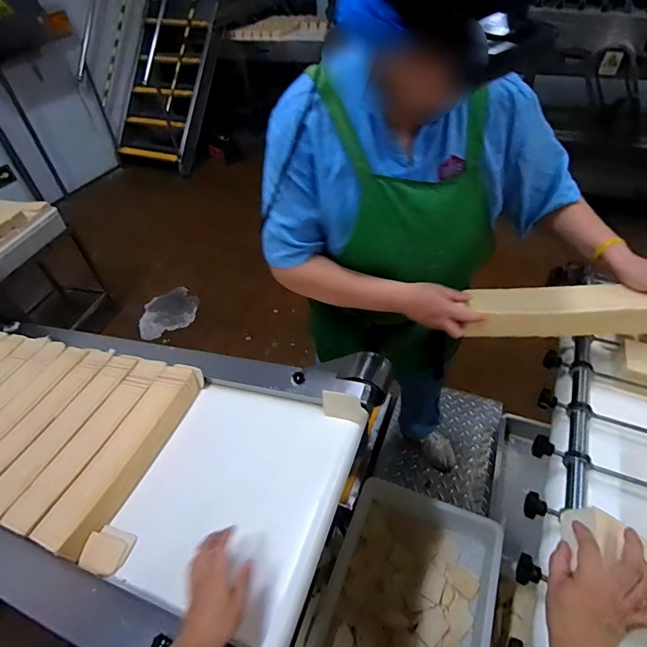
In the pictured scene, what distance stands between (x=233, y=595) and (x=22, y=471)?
1.725 feet

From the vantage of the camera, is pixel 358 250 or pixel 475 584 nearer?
pixel 358 250

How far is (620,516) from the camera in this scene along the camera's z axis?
59.7cm

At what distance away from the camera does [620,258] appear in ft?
2.323

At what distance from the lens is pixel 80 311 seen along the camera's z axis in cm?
249.9

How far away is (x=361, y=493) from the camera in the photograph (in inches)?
51.65

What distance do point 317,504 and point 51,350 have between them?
813 mm

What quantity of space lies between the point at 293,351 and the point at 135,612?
1.680 metres

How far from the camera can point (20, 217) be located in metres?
1.882

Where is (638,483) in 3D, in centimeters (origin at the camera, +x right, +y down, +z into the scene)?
(47.1, 24.0, 60.7)

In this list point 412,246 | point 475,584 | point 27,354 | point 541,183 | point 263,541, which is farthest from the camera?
point 475,584

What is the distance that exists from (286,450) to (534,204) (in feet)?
2.212

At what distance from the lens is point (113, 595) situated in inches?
25.13

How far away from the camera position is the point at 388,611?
1.126m

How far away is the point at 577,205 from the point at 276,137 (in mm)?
567

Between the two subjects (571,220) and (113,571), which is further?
(571,220)

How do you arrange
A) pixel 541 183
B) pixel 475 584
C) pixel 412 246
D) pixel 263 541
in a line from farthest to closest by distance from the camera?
pixel 475 584 → pixel 541 183 → pixel 412 246 → pixel 263 541

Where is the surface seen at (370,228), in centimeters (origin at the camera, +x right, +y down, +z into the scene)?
(8.1, -16.2, 69.6)

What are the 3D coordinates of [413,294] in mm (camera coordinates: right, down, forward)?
(159, -51, 716)

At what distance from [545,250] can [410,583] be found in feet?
3.209

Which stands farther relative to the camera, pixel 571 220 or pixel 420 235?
pixel 571 220

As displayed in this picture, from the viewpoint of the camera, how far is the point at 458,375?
6.852 ft

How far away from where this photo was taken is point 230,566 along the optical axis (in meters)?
0.540
